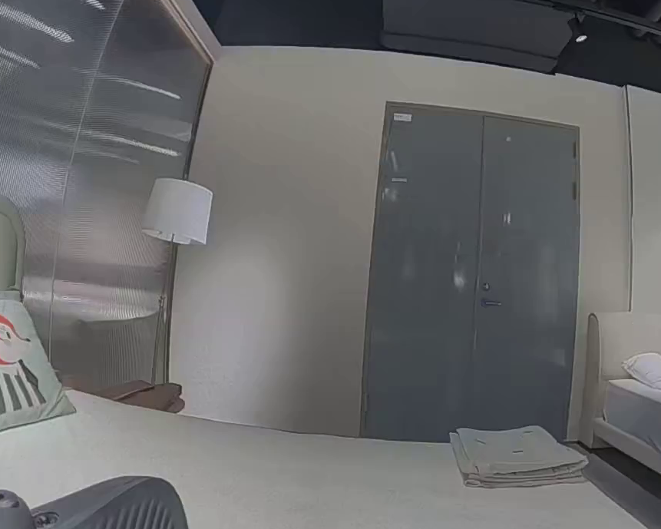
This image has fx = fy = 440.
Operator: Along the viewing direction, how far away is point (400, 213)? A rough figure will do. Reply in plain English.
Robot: The depth of point (400, 213) is 2.9 meters.
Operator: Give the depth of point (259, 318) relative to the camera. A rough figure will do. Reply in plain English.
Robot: The scene depth at point (259, 318) is 2.9 meters.
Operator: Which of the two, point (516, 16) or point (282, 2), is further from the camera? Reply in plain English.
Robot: Out of point (516, 16) and point (282, 2), the one further from the camera is point (282, 2).
